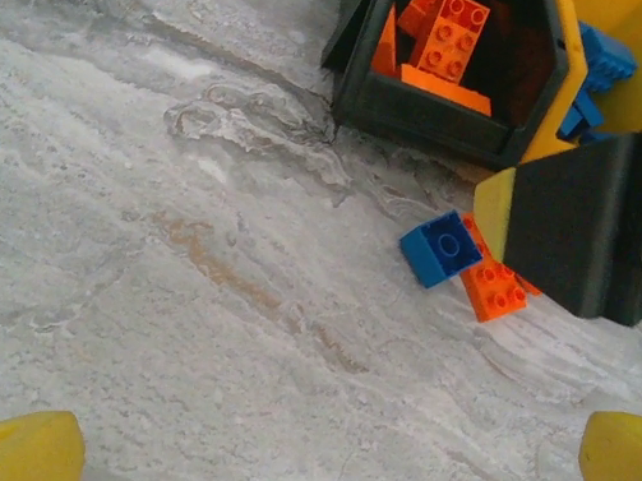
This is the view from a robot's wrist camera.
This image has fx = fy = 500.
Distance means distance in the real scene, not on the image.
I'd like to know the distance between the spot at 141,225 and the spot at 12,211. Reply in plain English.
Straight line: 5.1 cm.
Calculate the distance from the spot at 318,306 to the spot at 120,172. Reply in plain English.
Roughly 11.3 cm in a straight line.
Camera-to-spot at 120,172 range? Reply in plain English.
Close to 23.4 cm.
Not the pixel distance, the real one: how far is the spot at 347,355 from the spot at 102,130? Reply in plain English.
I get 15.9 cm.
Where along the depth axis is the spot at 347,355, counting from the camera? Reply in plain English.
Roughly 24.5 cm from the viewpoint.
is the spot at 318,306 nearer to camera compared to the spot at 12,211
no
